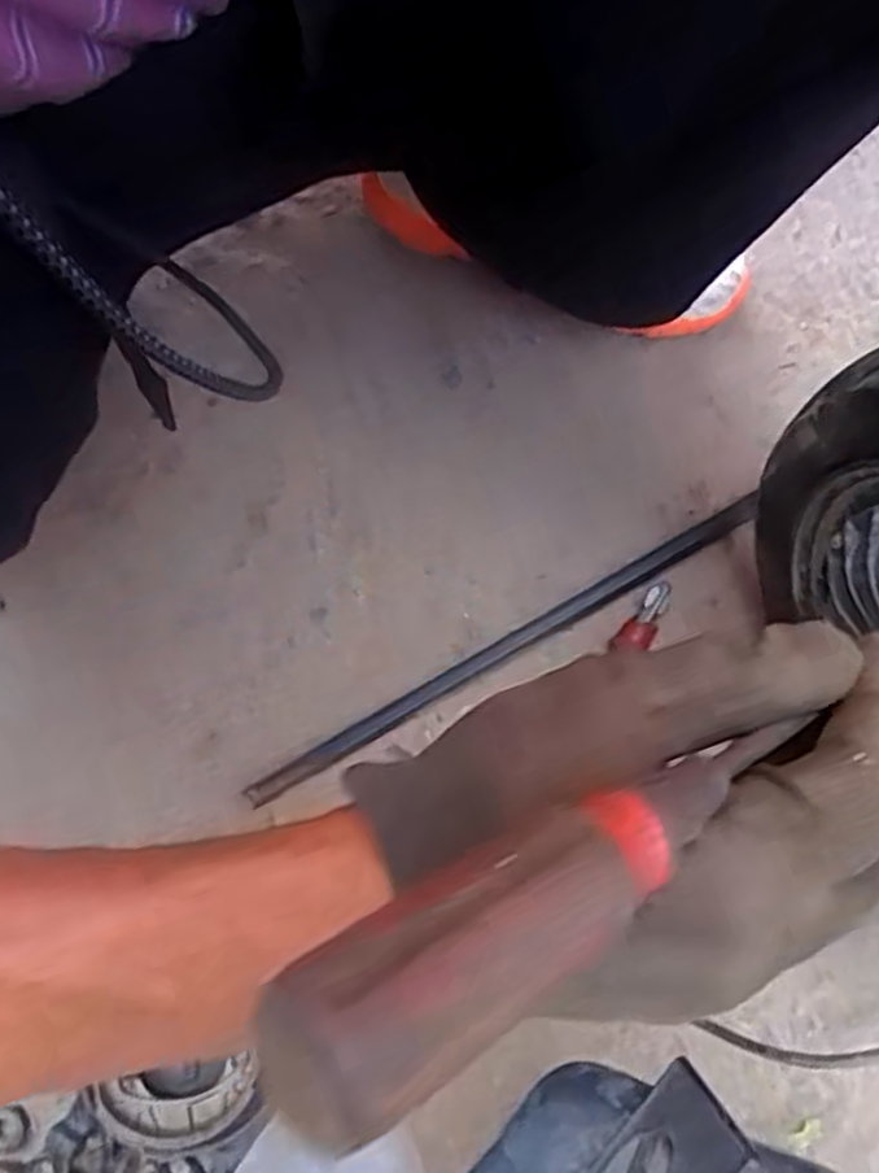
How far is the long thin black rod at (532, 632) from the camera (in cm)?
59.6
